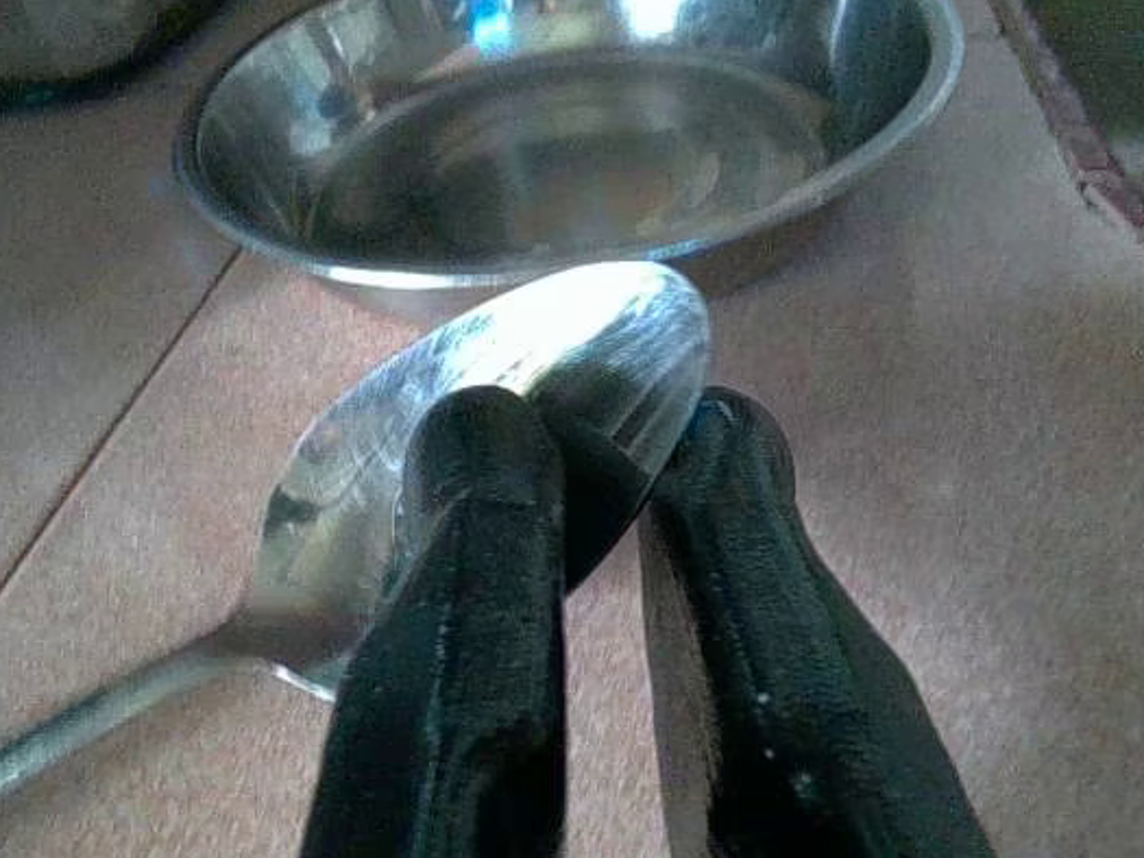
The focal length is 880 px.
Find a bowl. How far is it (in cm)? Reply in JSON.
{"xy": [515, 109], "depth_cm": 23.3}
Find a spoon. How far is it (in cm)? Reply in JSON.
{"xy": [602, 342], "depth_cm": 11.0}
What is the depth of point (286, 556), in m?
0.14
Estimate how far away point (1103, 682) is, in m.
0.11
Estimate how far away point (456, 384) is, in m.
0.12
